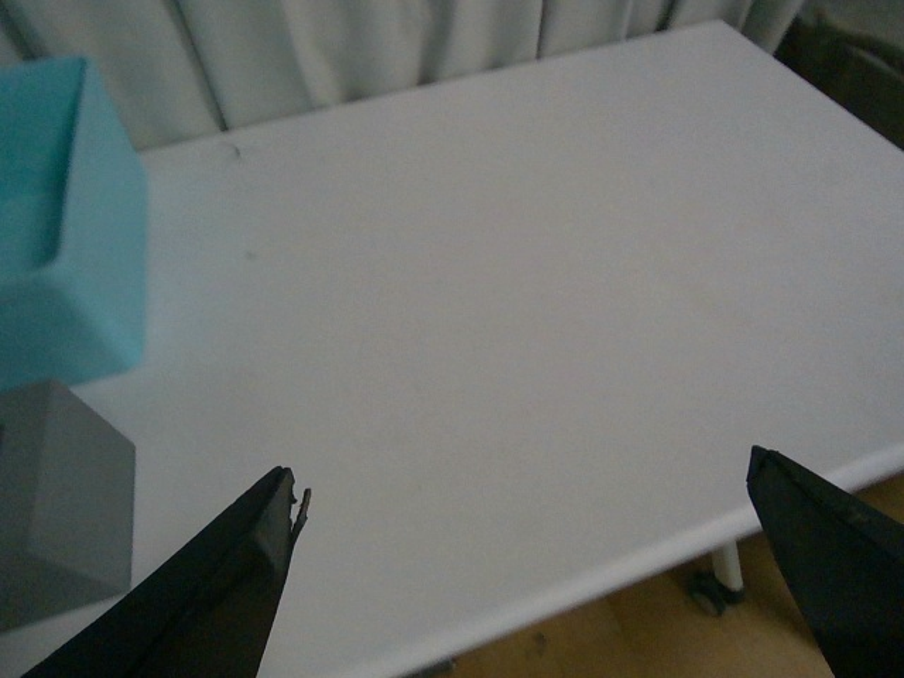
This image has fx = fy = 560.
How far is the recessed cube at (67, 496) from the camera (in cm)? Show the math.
Actual span ≈ 11.4 cm
Opposite edges: (67, 389), (67, 609)
Span in pixels = 609 - 389 = 220 px
Depth = focal length · actual span / span in pixels = 560 · 11.4 / 220 = 29.0 cm
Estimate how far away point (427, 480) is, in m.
0.337
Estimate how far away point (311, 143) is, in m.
0.527
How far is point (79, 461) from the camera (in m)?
0.284
